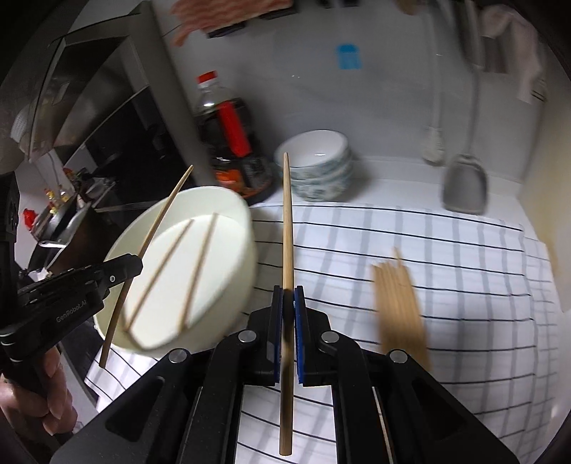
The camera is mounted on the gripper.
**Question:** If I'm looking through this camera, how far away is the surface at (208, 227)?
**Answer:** 361 millimetres

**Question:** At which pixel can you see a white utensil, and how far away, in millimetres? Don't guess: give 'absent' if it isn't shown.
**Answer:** (434, 143), 284 millimetres

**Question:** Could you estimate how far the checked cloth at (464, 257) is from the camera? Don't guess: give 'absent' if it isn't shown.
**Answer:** 234 millimetres

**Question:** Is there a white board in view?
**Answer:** No

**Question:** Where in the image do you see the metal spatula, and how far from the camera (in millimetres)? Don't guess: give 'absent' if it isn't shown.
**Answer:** (466, 186), 244 millimetres

